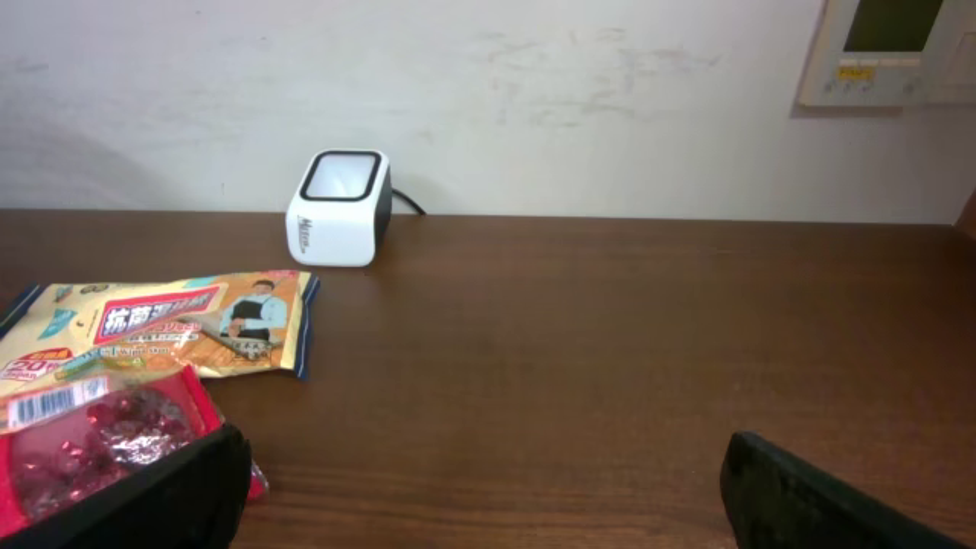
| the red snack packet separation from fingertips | 10.7 in |
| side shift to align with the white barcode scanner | left by 5.7 in |
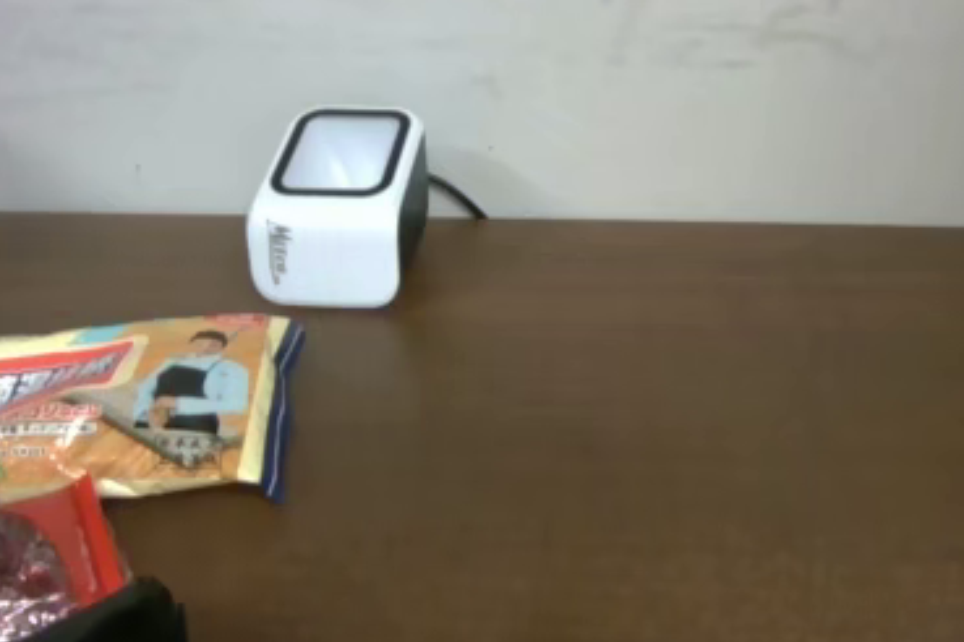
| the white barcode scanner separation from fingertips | 16.8 in |
